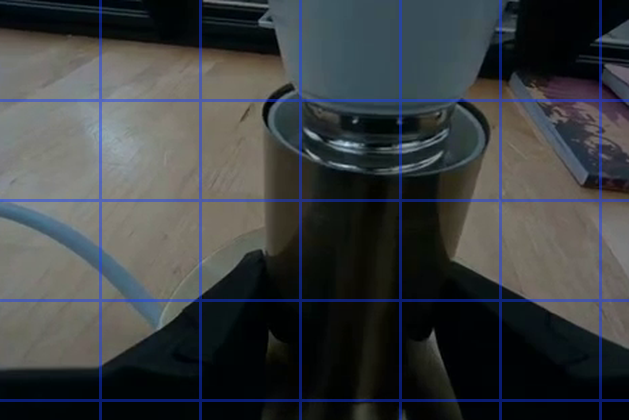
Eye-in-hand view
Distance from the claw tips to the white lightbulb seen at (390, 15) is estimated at 71 mm.
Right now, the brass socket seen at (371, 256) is 38 mm from the gripper tips.
